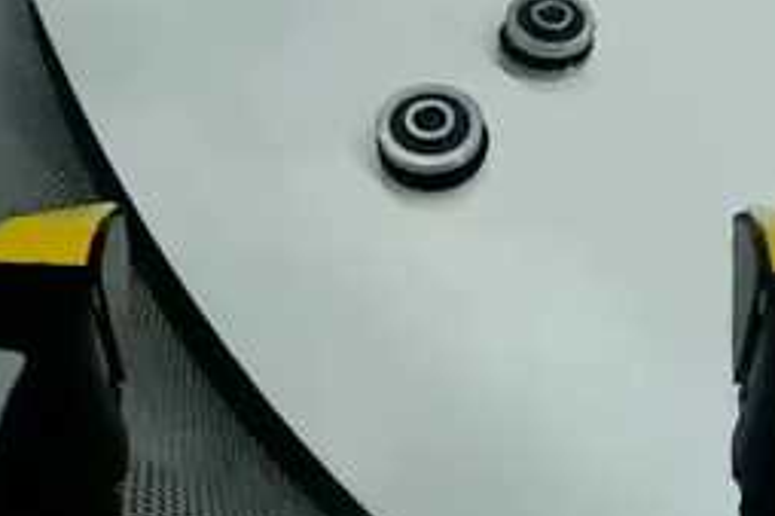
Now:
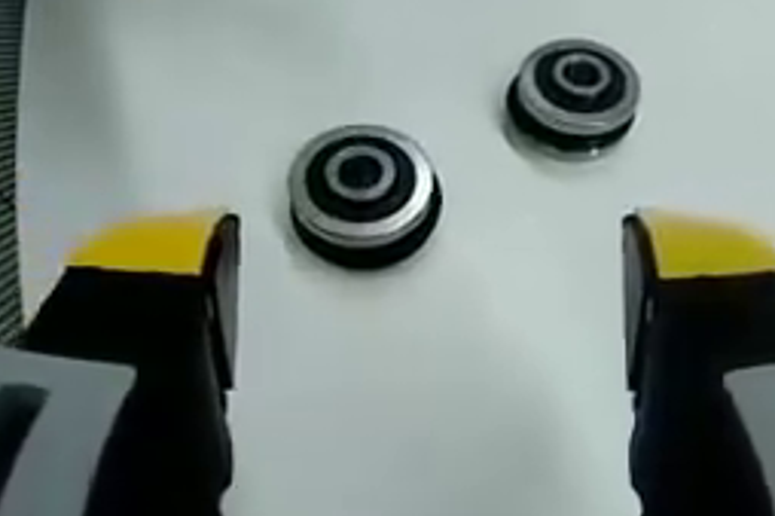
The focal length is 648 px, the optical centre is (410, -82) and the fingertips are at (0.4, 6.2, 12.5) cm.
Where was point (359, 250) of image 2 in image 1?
[434, 175]
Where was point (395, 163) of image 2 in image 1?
[453, 110]
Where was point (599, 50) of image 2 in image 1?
out of view
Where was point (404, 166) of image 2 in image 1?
[460, 111]
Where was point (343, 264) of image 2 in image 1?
[428, 188]
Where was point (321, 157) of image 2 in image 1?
[399, 110]
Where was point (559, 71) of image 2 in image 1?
[536, 14]
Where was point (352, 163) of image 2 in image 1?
[423, 113]
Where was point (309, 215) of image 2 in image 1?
[394, 152]
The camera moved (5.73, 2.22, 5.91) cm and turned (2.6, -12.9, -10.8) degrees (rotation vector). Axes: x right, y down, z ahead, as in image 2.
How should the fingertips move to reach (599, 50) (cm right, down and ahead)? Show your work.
In image 1: out of view, so can't triangulate
Depth: about 21.8 cm
Right of the camera: about 6.7 cm
Down from the camera: about 4.7 cm
From the fingertips = (right, down, depth) - fingertips = (6.7, 4.7, 21.8) - (0.4, 6.2, 12.5) = (6.3, -1.5, 9.3) cm
Would closing now pinch that exact spot? no
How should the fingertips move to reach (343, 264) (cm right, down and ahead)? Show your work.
In image 1: (428, 188)
Lens distortion: large, but it has little effect on this depth
With the camera's turn undone = (428, 188) rotated by (-2.6, 12.9, 10.8) degrees = (521, 243)
Parallax in x = 521 - 343 = 178 px
Pixels from centre = 521 - 410 = 111 px
Depth = (focal length * move right - pixels from centre * move ahead) / parallax = (648 * 5.73 - 111 * 5.91) / 178 = (3713.04 - 656.01) / 178 = 3057.03 / 178 = 17.2 cm
Right of the camera: about -2.0 cm
Down from the camera: about 10.3 cm
From the fingertips = (right, down, depth) - fingertips = (-2.0, 10.3, 17.2) - (0.4, 6.2, 12.5) = (-2.4, 4.1, 4.7) cm
Would closing now pinch that exact spot? no
